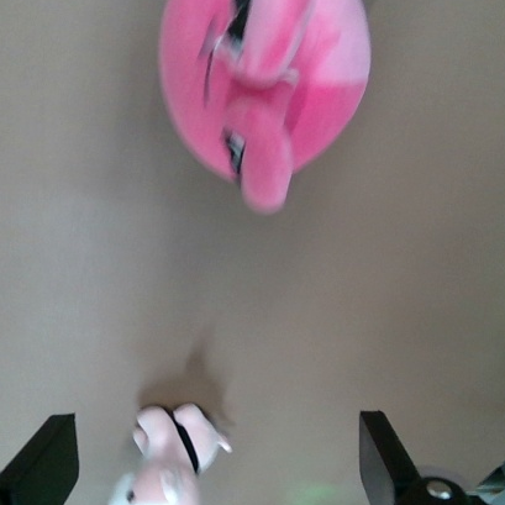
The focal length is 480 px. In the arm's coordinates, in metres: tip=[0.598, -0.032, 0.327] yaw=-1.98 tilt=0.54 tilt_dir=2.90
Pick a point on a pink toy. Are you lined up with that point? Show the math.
Pink toy: at (264, 40)
Where the gripper would land: (199, 149)
Offset right in the image ≈ 0.036 m
Offset up in the image ≈ 0.085 m
Image right, in the arm's axes = (cos(yaw), sin(yaw)) = (cos(-1.98), sin(-1.98)) = (-0.398, -0.917)
Image up, in the arm's axes = (-sin(yaw), cos(yaw)) = (0.917, -0.398)
Move = offset right * image right + offset up * image up = 0.036 * (-0.398, -0.917) + 0.085 * (0.917, -0.398) = (0.064, -0.067) m
New position = tip + move = (0.598, -0.032) + (0.064, -0.067) = (0.662, -0.099) m
Length of the move = sqrt(0.064^2 + (-0.067)^2) = 0.093 m
Lined up (within 0.02 m)? 0.093 >= 0.02, so no
